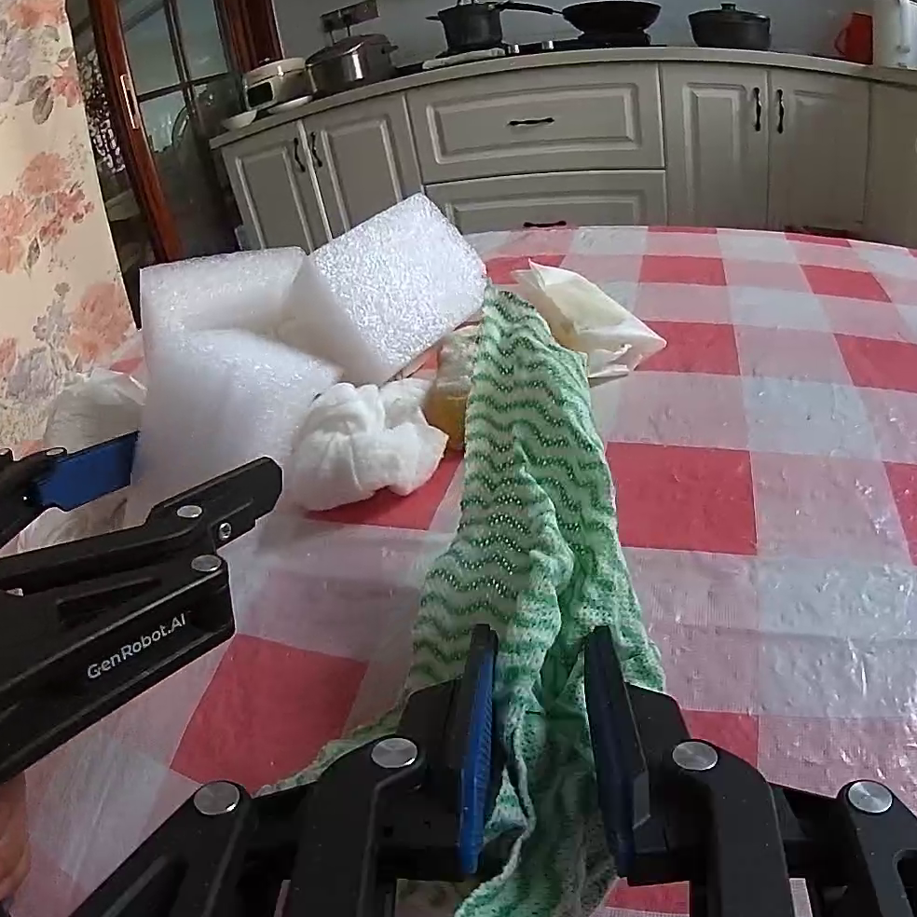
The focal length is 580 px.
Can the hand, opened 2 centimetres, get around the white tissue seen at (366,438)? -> No.
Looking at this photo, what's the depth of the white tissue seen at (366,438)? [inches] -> 7.7 inches.
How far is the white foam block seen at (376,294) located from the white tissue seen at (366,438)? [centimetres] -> 5.9 centimetres.
